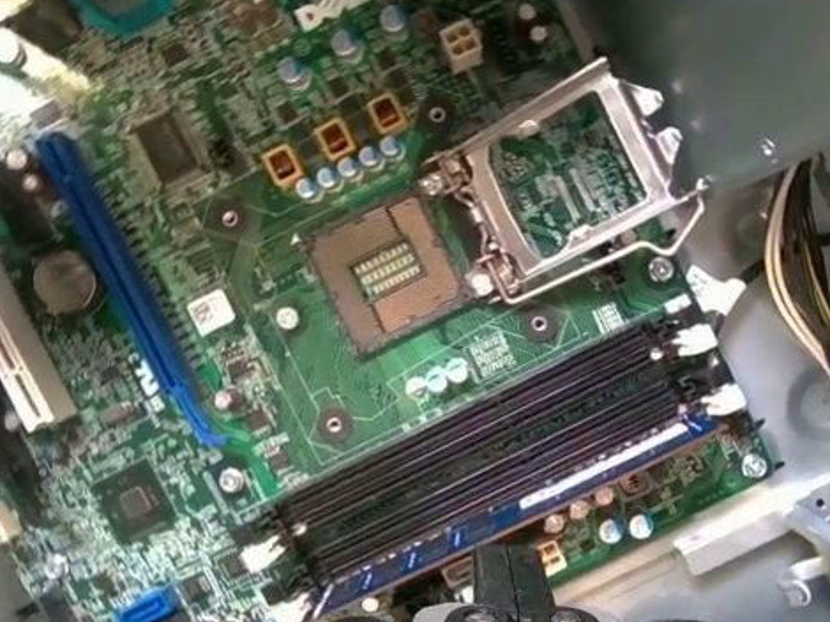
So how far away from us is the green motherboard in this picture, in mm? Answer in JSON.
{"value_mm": 224}

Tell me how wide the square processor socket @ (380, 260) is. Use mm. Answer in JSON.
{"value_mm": 39}

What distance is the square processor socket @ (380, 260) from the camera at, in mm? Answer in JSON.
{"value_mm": 225}

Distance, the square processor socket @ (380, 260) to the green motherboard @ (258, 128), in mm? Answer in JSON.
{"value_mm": 58}

